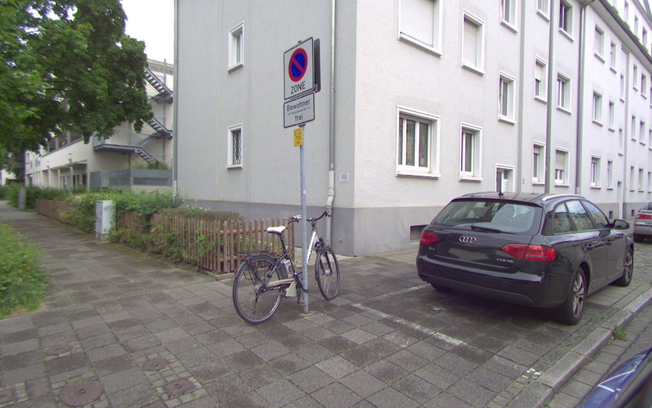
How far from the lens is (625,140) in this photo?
23.6 metres

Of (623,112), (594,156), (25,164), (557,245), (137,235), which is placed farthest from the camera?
(25,164)

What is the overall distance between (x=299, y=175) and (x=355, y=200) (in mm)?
1934

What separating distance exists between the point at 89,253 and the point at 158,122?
83.2 ft

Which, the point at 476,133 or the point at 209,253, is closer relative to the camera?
the point at 209,253

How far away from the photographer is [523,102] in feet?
45.3

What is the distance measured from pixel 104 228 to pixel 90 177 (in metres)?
21.1

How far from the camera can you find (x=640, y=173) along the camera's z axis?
25638 mm

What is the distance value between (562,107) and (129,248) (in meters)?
17.1

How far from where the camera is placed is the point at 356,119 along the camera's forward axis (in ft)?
26.3

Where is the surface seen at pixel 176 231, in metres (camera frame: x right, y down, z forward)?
(-2.82, 0.51, 7.03)

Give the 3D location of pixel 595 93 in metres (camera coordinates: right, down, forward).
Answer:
(12.76, -5.05, 18.71)

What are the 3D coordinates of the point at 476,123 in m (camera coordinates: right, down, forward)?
(4.44, -2.28, 11.50)

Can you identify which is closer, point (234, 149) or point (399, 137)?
point (399, 137)

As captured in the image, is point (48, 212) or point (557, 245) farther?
point (48, 212)

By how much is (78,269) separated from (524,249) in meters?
6.91

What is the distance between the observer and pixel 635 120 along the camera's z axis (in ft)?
83.1

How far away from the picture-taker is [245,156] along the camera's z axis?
37.7 ft

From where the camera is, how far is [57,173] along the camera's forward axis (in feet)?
119

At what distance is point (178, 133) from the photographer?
15.2m

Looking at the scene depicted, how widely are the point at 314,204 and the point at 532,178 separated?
31.1 feet

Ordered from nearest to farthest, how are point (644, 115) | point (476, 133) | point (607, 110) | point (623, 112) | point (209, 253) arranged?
1. point (209, 253)
2. point (476, 133)
3. point (607, 110)
4. point (623, 112)
5. point (644, 115)

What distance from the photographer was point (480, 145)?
38.7 ft
